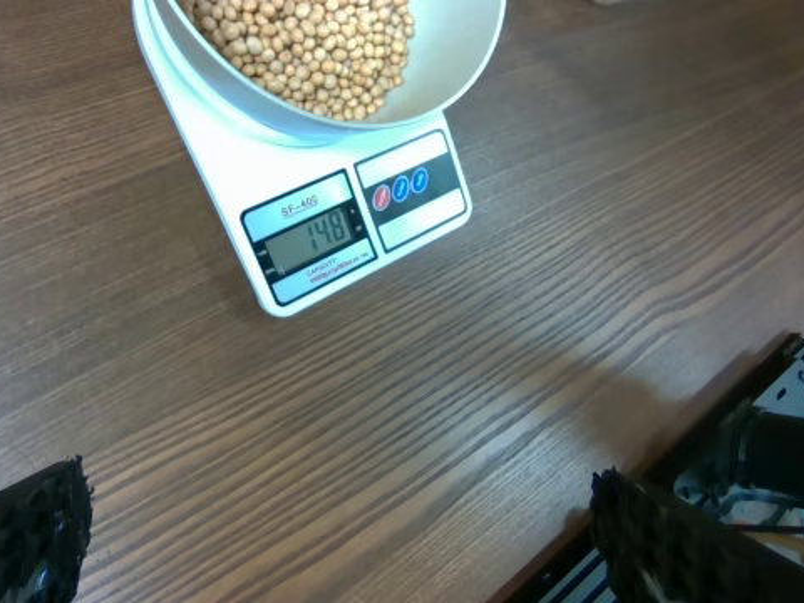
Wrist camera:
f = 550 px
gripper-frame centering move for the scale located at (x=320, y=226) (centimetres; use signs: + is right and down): (-1.9, 2.3)
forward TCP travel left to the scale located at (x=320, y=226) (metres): 0.218
